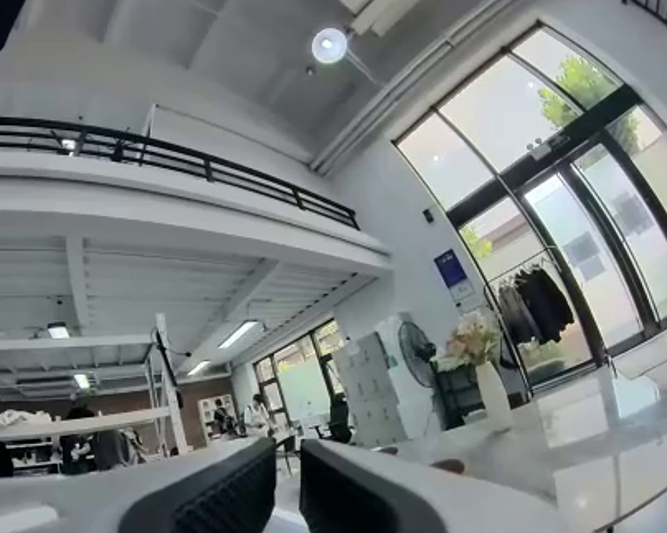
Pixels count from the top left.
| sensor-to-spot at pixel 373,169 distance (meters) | 4.50 |
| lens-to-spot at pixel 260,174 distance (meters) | 3.11 |
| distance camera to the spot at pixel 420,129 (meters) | 4.26 |
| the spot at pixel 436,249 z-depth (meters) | 3.61 |
